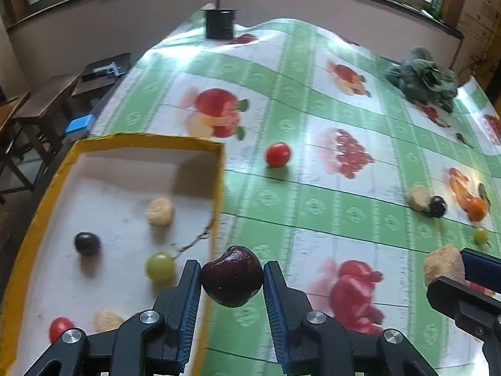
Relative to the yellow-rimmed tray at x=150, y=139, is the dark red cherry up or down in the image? down
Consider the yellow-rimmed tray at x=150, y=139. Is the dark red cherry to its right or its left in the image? right
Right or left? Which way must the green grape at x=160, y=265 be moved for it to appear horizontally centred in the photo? right
